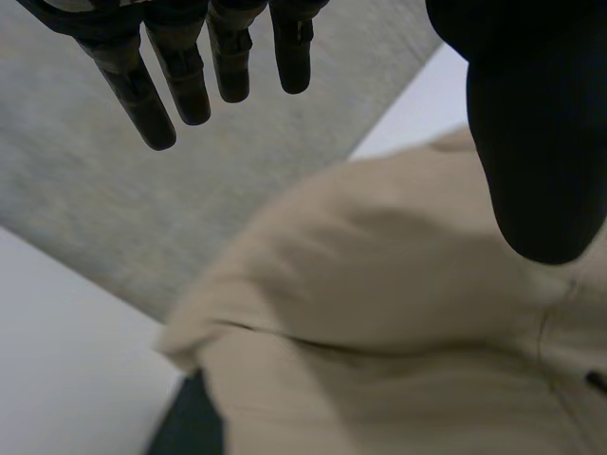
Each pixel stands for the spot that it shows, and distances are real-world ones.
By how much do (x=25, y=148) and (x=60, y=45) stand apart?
0.423 ft

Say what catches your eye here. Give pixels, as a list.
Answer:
- tan cloth (379, 313)

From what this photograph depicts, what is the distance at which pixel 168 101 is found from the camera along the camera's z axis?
480mm

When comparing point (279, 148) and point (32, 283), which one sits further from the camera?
point (279, 148)

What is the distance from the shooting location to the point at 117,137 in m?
0.473

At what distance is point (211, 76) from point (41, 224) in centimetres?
28.9

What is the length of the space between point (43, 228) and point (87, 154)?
0.111 meters

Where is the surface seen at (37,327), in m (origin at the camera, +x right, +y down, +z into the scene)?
(-0.275, 0.100, 0.380)

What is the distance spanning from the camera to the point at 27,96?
436 mm

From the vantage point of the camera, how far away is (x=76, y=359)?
381mm

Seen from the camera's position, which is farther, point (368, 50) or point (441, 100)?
point (368, 50)

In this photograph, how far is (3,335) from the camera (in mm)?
343

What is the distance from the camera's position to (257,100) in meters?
0.517

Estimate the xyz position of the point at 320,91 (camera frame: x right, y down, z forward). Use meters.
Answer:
(0.023, -0.203, 0.541)

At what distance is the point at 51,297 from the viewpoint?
42.9 centimetres

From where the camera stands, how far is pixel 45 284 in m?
0.435

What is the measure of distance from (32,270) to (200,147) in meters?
0.252
